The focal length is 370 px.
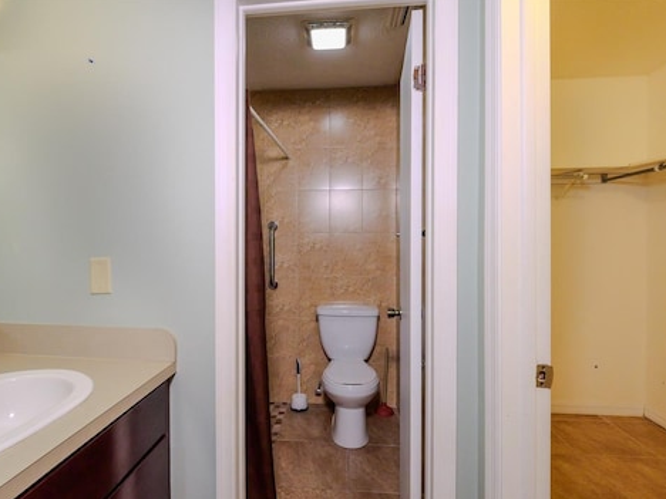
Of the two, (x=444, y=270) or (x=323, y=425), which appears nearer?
(x=444, y=270)

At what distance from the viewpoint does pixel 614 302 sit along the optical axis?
8.60 ft

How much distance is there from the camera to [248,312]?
1517mm

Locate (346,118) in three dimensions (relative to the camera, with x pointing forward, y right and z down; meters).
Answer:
(2.71, 0.09, -0.94)

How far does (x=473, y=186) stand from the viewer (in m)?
1.10

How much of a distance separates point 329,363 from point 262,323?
3.83 feet

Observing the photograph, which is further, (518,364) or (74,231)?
(74,231)

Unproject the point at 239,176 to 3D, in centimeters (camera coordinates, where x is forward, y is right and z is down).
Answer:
(116, -30, -23)

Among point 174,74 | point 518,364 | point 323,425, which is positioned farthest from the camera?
point 323,425

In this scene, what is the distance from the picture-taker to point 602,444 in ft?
7.73

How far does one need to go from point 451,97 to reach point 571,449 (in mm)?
2240

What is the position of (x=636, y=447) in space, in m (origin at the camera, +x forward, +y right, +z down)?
(2.33, 1.74, 1.14)

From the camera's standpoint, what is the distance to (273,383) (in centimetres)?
275

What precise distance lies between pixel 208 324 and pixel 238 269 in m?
0.20

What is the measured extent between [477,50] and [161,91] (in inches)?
37.4

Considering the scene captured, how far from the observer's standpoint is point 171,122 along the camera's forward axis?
44.7 inches

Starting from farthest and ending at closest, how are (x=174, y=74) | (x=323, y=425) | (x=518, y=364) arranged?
(x=323, y=425)
(x=174, y=74)
(x=518, y=364)

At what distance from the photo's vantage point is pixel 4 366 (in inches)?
40.8

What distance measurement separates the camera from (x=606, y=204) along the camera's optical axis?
2.61 metres

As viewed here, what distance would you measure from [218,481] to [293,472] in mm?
974

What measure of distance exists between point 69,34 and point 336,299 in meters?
2.10

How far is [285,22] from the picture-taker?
1824 millimetres

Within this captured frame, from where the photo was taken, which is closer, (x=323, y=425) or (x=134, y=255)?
(x=134, y=255)
